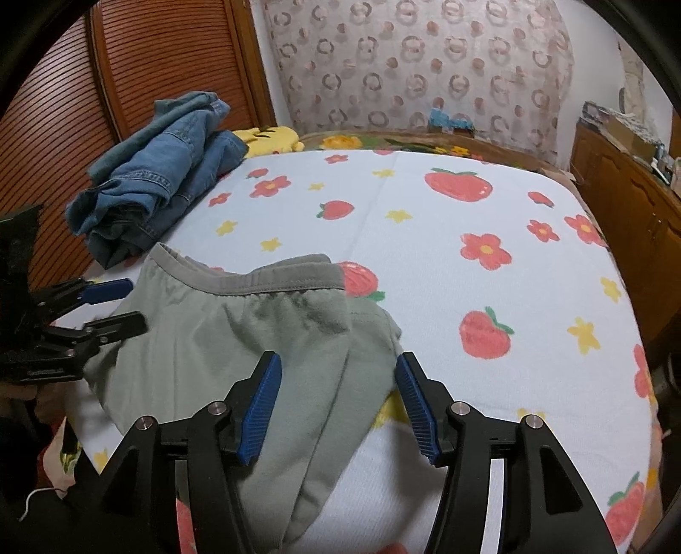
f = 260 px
Prompt: How far away from the viewer does the pants at pixel [238, 333] sit?
Response: 5.8 inches.

Prompt: I'd like the distance from the camera to pixel [323, 357].
Response: 4.8 inches.

Prompt: Which object has the greater depth, pixel [360, 143] or pixel [357, 421]?
Response: Pixel [360, 143].

Prompt: The pants at pixel [238, 333] to pixel [309, 390], how far?
Response: 2.4 inches.

Prompt: depth from camera for pixel [423, 144]
Response: 41.4 inches.

Prompt: From pixel [172, 491], how far is pixel [357, 421]?
Response: 3.2 inches.

Prompt: how far between pixel [423, 144] and pixel [360, 143]
Response: 11.5 inches.

